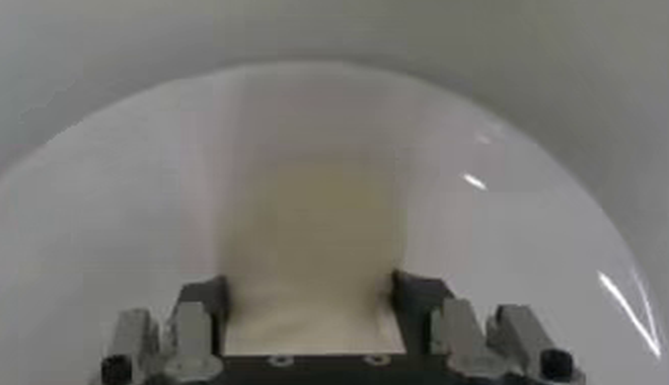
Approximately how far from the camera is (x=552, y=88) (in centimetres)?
29.0

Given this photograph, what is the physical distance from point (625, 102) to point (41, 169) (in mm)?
243

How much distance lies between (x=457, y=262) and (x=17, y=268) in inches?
6.38

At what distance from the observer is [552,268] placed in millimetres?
273

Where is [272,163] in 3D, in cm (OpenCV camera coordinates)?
(-2.3, -1.1, 24.0)

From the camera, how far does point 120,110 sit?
21.4 cm

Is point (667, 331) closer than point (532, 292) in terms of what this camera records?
No

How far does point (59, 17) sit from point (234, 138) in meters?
0.079

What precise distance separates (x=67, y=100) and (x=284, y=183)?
0.085 m

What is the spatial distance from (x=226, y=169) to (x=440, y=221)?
8.6 centimetres

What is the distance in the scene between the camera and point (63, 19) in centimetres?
23.3

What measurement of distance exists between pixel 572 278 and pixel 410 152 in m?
0.084

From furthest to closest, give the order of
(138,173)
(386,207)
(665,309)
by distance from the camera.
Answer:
(665,309), (386,207), (138,173)

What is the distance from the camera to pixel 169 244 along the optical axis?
238 millimetres

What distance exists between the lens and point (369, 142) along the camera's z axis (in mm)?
248

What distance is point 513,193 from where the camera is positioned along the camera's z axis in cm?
26.4

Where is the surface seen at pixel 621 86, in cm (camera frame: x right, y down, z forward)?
(12.5, -4.7, 30.0)

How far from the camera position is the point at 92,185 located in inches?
8.69

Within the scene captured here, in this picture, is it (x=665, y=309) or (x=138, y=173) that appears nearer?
(x=138, y=173)

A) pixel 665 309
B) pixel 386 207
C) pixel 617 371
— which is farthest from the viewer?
pixel 665 309

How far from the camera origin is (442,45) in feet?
0.904

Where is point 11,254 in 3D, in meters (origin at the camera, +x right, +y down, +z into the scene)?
(-0.108, 0.021, 0.216)

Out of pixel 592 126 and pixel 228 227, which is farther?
pixel 592 126
